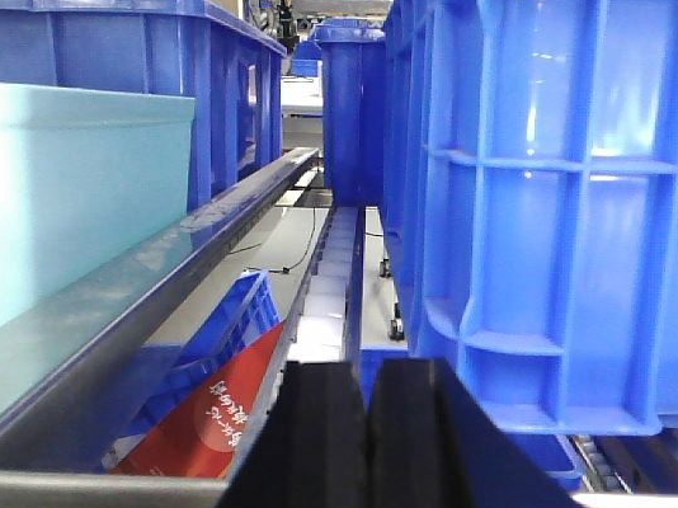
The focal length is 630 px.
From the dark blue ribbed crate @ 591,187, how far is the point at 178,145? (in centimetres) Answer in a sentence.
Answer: The actual distance between the dark blue ribbed crate @ 591,187 and the point at 178,145 is close to 32.4 centimetres.
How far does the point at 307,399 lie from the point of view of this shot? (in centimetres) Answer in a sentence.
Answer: In this image, the depth of the point at 307,399 is roughly 9.6 centimetres.
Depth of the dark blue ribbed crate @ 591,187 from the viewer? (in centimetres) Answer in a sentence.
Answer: From the viewpoint of this photo, the dark blue ribbed crate @ 591,187 is 19.2 centimetres away.
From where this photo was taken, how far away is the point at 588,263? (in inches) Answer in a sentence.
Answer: The depth of the point at 588,263 is 7.9 inches.
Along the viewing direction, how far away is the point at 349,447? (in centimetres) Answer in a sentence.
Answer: From the lens, the point at 349,447 is about 8.4 centimetres away.
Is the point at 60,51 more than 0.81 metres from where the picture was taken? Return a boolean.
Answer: False
